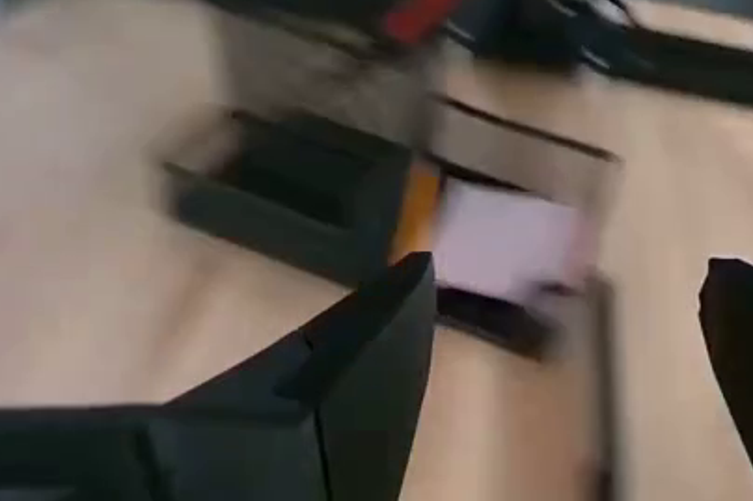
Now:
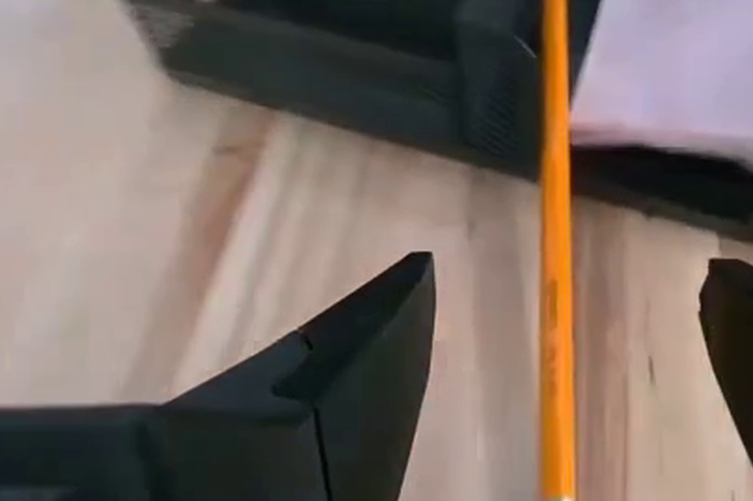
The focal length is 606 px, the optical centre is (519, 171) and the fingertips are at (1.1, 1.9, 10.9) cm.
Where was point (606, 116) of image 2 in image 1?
[448, 266]
